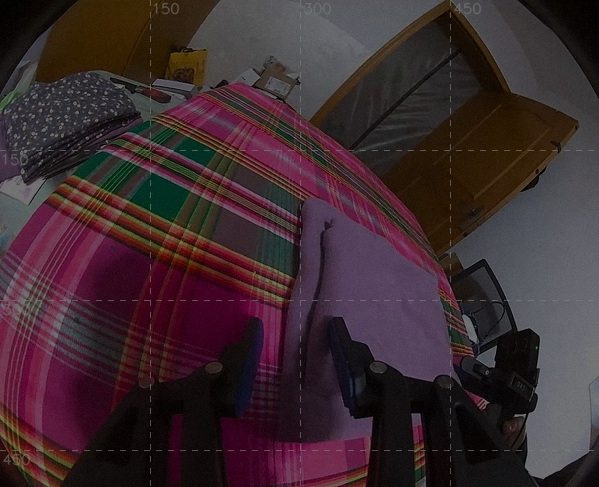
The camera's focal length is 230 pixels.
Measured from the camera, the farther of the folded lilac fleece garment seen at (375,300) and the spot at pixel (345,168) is the spot at pixel (345,168).
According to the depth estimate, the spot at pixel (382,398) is 62 mm from the camera.
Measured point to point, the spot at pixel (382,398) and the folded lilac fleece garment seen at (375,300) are 116 mm apart.
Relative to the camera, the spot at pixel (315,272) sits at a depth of 164 mm.
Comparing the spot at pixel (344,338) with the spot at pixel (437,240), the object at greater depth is the spot at pixel (437,240).
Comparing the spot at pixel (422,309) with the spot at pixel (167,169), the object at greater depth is the spot at pixel (422,309).
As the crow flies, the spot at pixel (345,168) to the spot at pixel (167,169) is 431 mm.
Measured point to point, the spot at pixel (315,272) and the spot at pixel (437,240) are 1130 mm apart.
